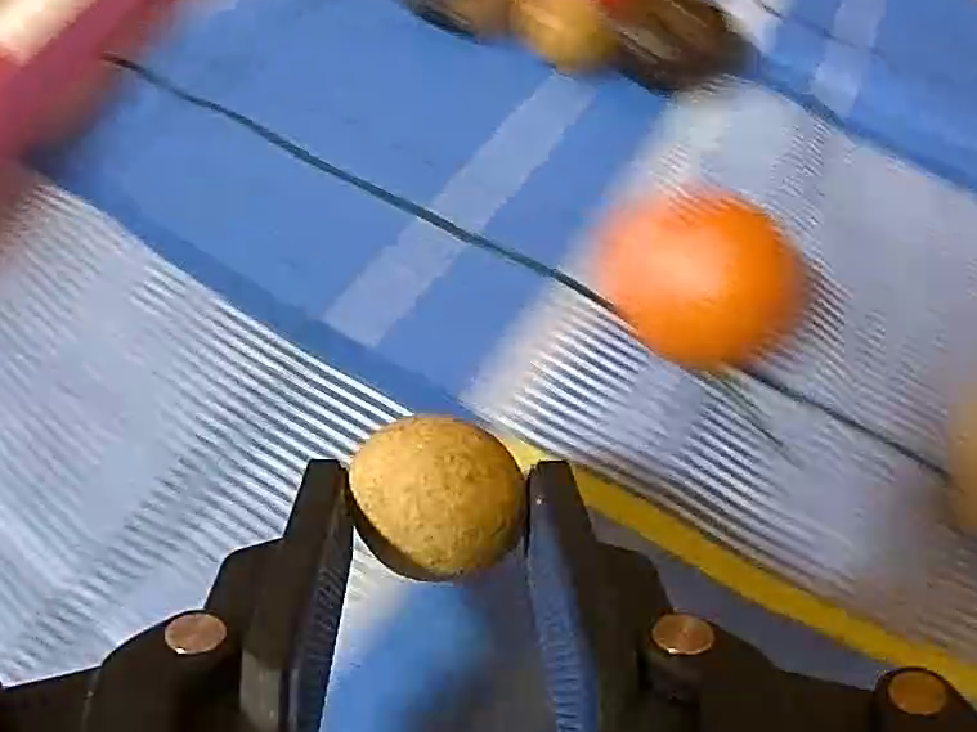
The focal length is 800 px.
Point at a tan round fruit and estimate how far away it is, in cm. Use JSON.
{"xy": [438, 497], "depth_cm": 10.8}
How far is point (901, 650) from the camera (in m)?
0.128
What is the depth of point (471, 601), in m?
0.140
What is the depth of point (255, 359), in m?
0.177
